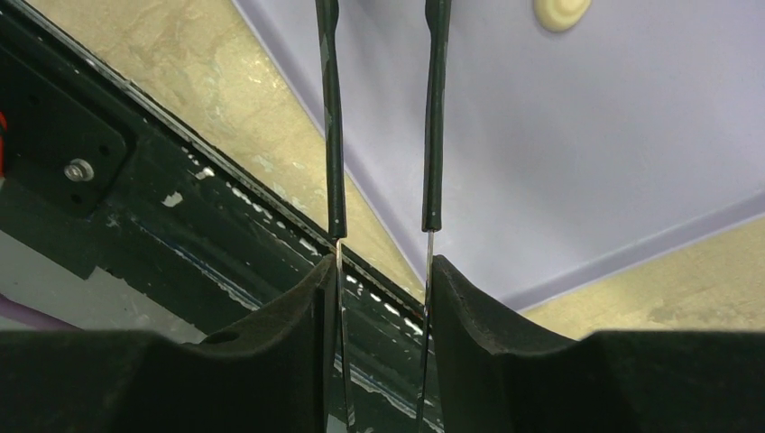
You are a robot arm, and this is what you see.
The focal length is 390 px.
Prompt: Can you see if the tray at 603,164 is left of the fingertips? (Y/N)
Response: N

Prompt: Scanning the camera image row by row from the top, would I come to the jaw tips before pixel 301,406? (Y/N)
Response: Y.

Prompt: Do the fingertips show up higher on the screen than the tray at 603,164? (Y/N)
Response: N.

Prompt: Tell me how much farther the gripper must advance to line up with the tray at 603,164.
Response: 0.076 metres.

